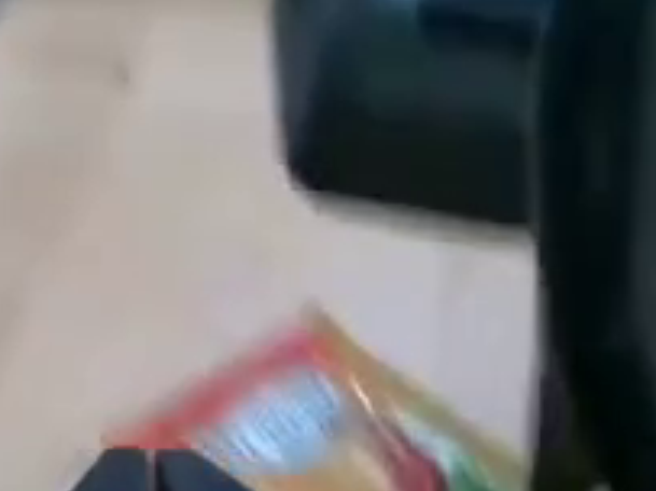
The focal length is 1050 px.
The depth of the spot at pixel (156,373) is 20 cm.
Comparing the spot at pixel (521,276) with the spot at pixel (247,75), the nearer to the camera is the spot at pixel (521,276).
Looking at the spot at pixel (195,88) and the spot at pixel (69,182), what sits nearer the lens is the spot at pixel (69,182).
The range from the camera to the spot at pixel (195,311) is 22 cm.
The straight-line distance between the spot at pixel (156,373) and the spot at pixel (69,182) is 6 cm.
